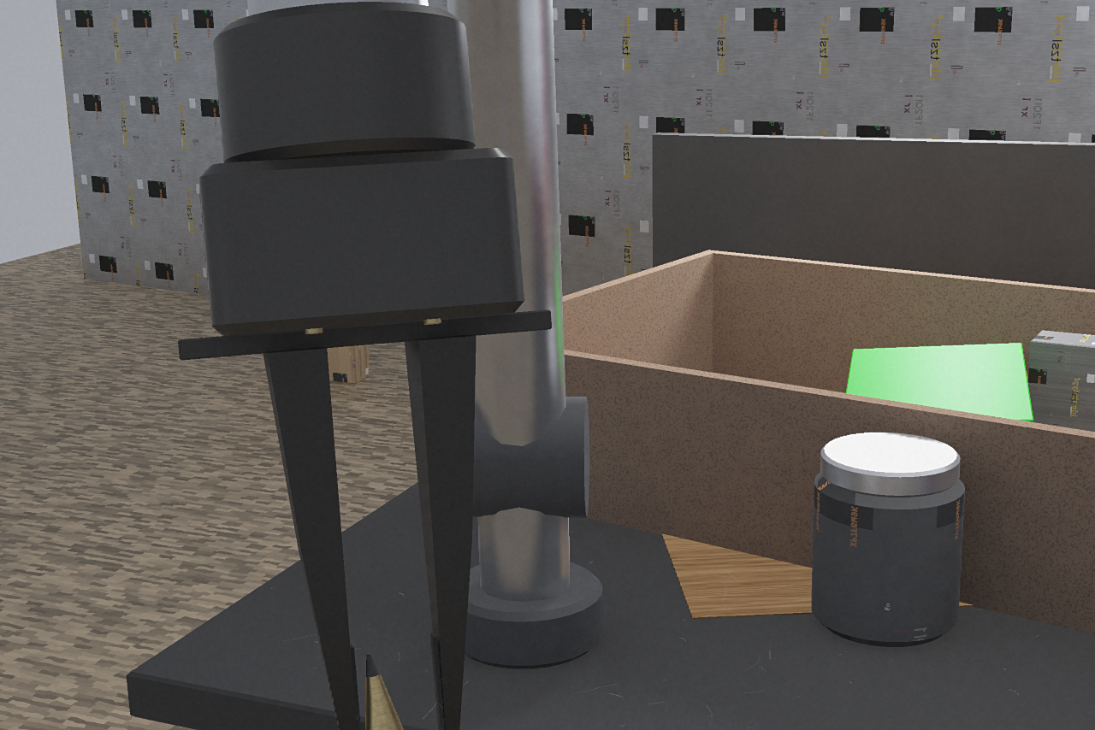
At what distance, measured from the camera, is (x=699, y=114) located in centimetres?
433.8

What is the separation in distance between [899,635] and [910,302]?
521 mm

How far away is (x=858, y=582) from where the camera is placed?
0.88m

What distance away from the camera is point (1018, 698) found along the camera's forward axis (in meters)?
0.82

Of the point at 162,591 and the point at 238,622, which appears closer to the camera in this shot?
the point at 238,622

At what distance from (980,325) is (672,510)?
400 millimetres

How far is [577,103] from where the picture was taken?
4551 mm

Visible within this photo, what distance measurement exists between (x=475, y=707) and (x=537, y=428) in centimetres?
15.5

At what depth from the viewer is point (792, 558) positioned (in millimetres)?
1009

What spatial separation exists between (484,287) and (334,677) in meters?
0.12

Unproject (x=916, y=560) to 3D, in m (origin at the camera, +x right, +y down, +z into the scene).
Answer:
(0.209, 0.111, 0.866)

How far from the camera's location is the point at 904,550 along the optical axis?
2.833 ft

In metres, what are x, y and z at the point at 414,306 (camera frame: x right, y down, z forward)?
(-0.038, -0.017, 0.432)

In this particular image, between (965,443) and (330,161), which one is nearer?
(330,161)

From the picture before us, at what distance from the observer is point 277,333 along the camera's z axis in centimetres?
44.1

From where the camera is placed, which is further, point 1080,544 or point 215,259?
point 1080,544

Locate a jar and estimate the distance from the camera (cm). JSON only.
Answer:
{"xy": [887, 538], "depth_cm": 86.3}

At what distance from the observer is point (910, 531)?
33.88 inches
